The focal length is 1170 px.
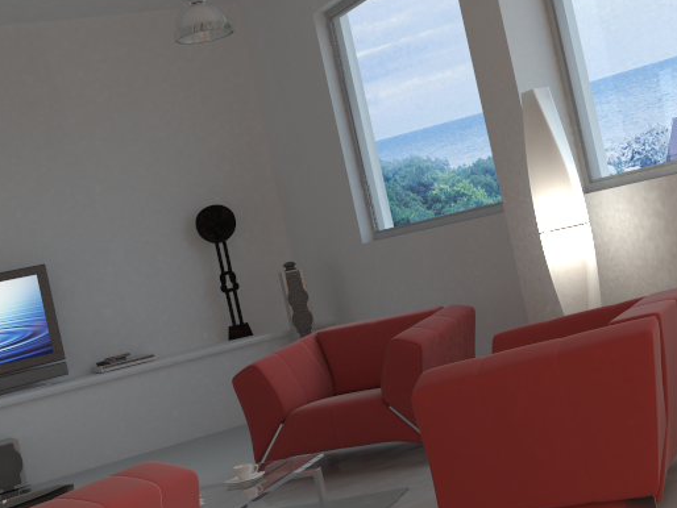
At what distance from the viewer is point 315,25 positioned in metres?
8.95

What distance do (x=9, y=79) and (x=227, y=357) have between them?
280 centimetres

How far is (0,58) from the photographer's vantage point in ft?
31.2

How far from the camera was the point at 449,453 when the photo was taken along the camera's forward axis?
4225mm

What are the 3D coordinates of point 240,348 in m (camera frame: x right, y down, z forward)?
(-0.77, 0.75, 9.45)

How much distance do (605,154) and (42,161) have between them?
504 centimetres

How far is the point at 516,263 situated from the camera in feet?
21.9

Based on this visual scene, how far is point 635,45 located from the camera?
19.2 feet

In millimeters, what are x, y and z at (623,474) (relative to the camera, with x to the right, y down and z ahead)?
(977, 758, 3956)

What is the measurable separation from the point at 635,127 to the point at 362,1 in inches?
120

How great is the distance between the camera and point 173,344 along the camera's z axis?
986 centimetres

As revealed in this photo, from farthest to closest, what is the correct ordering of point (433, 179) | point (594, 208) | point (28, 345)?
1. point (28, 345)
2. point (433, 179)
3. point (594, 208)

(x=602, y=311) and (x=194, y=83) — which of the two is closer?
(x=602, y=311)

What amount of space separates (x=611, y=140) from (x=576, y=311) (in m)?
0.99

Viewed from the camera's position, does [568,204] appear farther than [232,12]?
No

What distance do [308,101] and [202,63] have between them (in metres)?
1.31

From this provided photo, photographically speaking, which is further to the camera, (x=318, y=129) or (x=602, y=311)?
(x=318, y=129)

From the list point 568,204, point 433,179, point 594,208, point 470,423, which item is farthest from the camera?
point 433,179

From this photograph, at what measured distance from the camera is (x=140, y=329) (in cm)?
976

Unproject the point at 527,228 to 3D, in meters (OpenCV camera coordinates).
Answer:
(1.06, -0.14, 6.50)

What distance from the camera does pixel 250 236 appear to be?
10.2 metres

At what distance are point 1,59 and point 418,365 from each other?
509cm

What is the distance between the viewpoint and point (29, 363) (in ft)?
30.0
